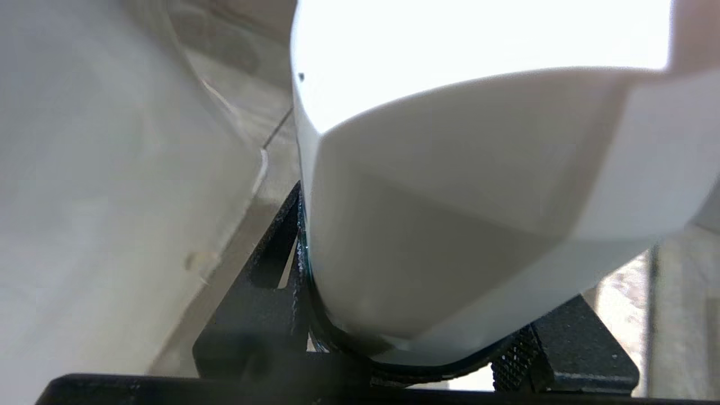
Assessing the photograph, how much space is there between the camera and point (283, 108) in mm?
450

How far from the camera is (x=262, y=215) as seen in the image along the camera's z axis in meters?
0.388

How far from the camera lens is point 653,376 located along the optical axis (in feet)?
1.073

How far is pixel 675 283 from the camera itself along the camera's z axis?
15.21 inches
